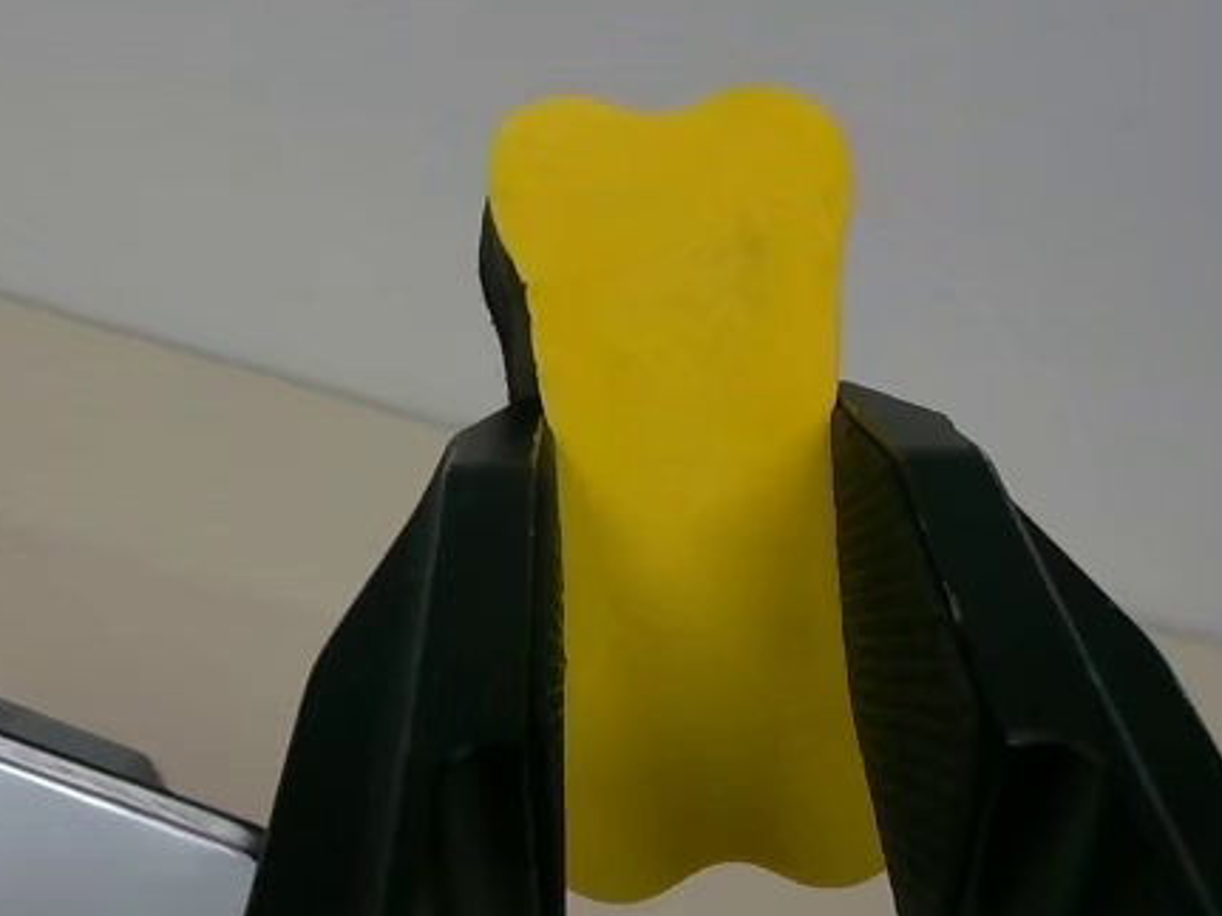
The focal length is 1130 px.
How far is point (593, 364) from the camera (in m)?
0.096
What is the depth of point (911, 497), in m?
0.076
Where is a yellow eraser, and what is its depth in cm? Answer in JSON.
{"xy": [693, 506], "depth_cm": 9.4}
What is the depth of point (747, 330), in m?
0.096
